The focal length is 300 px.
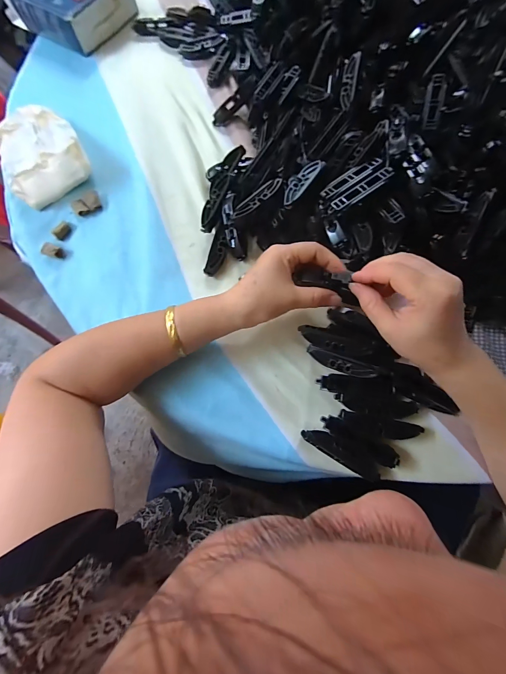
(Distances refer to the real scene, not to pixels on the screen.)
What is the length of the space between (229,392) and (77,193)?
344mm

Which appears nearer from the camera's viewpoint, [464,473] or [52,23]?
[464,473]

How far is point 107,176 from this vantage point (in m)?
0.431

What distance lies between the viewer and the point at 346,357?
0.312 meters

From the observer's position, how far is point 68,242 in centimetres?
40.0

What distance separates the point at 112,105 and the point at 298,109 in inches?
11.50

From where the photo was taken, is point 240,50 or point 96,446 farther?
point 240,50

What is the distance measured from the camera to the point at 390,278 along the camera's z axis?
0.247 metres

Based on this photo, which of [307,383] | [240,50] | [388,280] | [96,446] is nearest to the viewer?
[388,280]

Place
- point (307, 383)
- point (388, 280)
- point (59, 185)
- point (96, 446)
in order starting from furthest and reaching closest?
point (59, 185), point (307, 383), point (96, 446), point (388, 280)

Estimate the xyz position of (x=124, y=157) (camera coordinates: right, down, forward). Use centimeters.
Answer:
(-18.4, -25.8, 43.7)

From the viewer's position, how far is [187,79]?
1.579 ft

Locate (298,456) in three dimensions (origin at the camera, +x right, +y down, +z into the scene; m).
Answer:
(0.046, 0.122, 0.311)

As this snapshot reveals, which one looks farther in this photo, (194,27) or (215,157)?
(194,27)

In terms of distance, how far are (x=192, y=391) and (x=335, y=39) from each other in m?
0.484

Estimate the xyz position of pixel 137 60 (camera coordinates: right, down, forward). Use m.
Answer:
(-0.192, -0.458, 0.503)

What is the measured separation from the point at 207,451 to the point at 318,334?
181 mm

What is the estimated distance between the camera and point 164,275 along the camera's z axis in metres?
0.379

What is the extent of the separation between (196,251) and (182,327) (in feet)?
0.454

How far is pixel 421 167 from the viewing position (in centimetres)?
32.4

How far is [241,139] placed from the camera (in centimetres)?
44.3

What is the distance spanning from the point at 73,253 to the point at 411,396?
43.8cm

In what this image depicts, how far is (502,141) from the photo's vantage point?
12.73 inches
